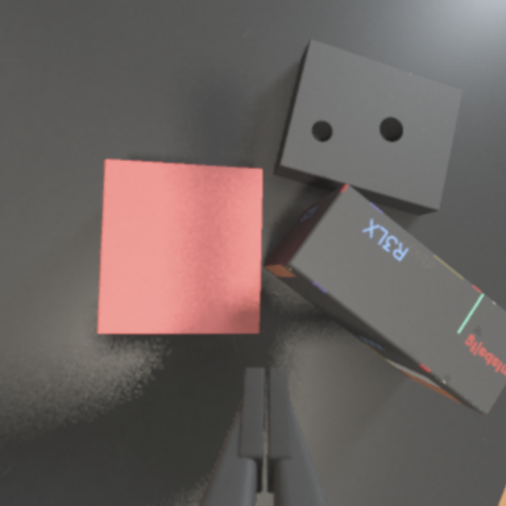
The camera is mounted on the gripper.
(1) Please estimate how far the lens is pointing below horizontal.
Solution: 82 deg
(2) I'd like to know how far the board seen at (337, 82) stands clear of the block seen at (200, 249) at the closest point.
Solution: 1.7 cm
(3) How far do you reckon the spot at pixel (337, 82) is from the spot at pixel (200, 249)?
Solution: 12.0 cm
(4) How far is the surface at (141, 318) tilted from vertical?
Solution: 90 deg
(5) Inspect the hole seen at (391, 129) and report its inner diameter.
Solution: 1.4 cm
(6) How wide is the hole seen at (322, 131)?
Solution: 1.2 cm
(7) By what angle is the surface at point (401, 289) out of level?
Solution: 0 deg
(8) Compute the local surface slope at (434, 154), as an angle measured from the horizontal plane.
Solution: 0 deg
